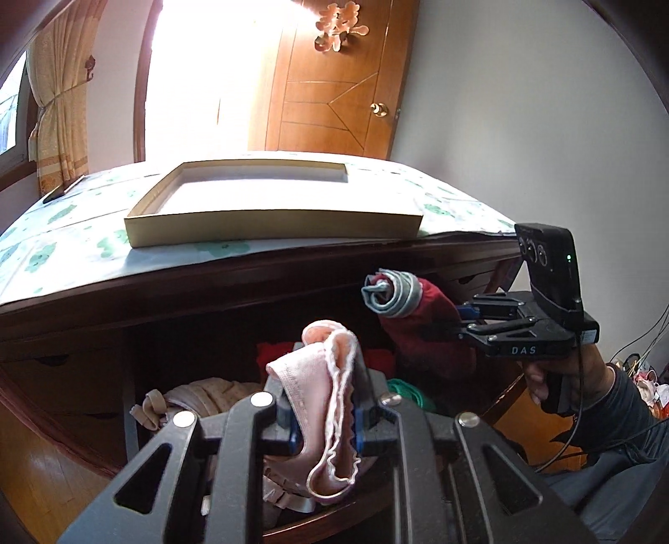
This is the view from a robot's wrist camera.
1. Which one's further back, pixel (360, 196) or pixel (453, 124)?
Pixel (453, 124) is deeper.
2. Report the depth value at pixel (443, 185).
About 63.4 centimeters from the camera.
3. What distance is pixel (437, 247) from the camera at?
26.2 centimeters, roughly.
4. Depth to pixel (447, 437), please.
I'd say 6.2 centimeters.
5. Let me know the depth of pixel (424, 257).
That's 25.9 centimeters.
